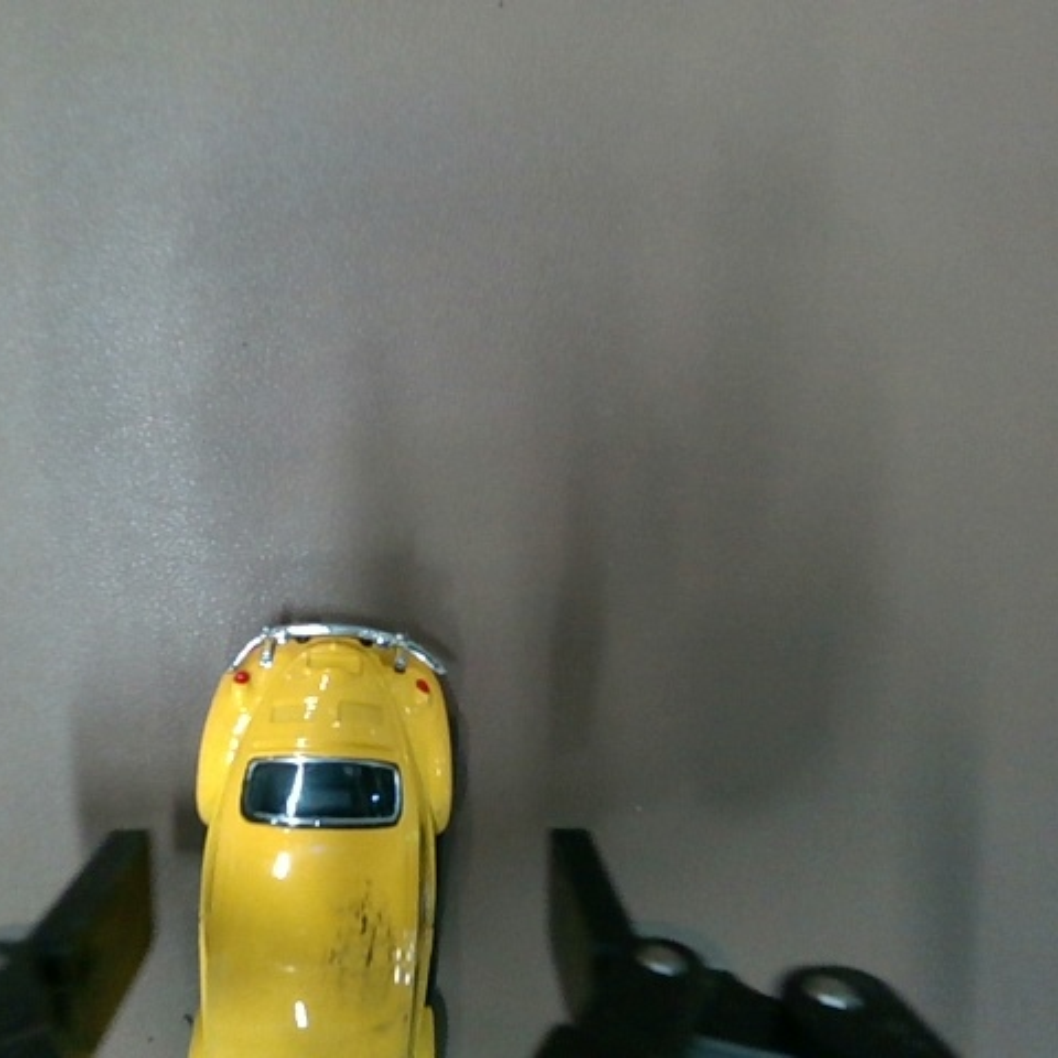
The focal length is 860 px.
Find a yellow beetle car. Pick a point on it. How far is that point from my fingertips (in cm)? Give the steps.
Where the fingertips would meet: pixel (350, 861), depth ≈ 16.4 cm
Yellow beetle car: pixel (325, 743), depth ≈ 13.7 cm
Ahead = object depth − fingertip depth = 13.7 − 16.4 = -2.7 cm
Right of the fingertips ≈ -0.2 cm
Down from the fingertips ≈ -2.9 cm
Total distance = √(ahead² + right² + down²) = √((-2.7)² + (-0.2)² + (-2.9)²) = 4.0 cm
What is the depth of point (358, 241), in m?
0.160
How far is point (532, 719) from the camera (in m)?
0.170
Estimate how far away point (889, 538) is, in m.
0.170
